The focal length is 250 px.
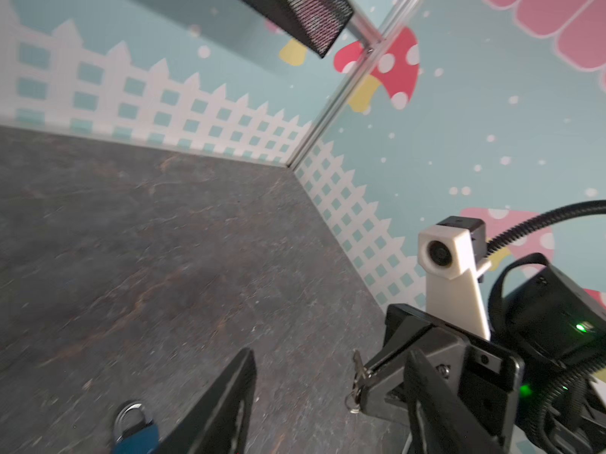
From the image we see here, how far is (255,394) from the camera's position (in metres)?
0.38

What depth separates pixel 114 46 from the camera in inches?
17.05

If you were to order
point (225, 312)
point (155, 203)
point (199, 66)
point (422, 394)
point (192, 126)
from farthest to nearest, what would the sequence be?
point (192, 126) > point (199, 66) > point (155, 203) > point (225, 312) > point (422, 394)

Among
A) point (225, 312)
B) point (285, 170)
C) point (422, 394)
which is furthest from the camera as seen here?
point (285, 170)

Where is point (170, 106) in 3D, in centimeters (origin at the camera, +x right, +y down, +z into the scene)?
(-27.1, -23.5, 54.9)

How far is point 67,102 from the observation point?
46.2 cm

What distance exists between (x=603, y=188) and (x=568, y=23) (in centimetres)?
30.4

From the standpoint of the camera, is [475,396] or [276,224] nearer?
[475,396]

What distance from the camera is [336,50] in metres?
0.64

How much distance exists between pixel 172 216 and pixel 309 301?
0.30 metres

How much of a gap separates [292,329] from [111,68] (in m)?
0.53

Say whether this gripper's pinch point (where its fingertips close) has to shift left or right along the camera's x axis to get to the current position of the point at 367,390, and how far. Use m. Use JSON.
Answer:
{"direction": "right", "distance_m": 0.030}

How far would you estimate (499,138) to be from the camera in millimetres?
514

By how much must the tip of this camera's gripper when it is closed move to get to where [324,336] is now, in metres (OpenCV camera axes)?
(0.037, 0.156, 0.419)

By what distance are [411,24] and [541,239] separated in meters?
0.58

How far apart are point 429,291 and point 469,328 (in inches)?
1.48

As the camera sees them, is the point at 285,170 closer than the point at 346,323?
No

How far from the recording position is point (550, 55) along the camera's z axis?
0.45 meters

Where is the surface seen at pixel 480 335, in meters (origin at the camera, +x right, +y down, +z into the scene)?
(0.134, 0.077, 0.181)

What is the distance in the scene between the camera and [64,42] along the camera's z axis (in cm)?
40.3

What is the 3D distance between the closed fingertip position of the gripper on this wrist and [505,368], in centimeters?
15.0

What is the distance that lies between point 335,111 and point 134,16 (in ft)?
1.69

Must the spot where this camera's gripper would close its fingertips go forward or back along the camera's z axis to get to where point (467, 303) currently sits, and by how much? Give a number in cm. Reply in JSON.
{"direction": "forward", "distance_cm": 8.6}

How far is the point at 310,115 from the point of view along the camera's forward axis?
77.7 centimetres

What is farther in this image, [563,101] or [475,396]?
[563,101]

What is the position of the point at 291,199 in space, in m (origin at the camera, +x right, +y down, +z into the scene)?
(-0.028, -0.078, 0.749)

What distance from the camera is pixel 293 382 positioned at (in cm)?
42.0
